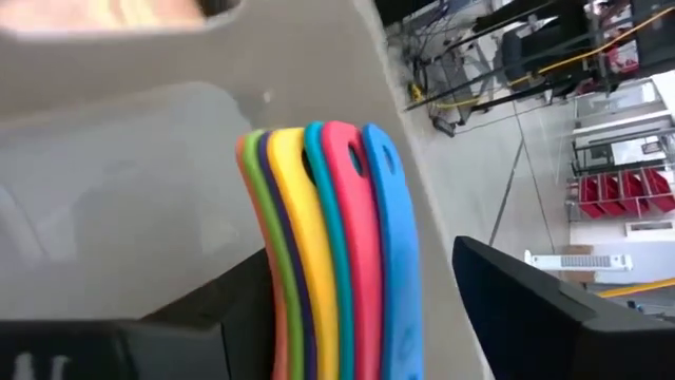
Wrist image vertical direction from the gripper axis for the basket located at 126,168	up
L/R of the measuring cups located at 332,253 w.r.t. gripper	left
the basket located at 126,168 lateral side vs the fingertips	left
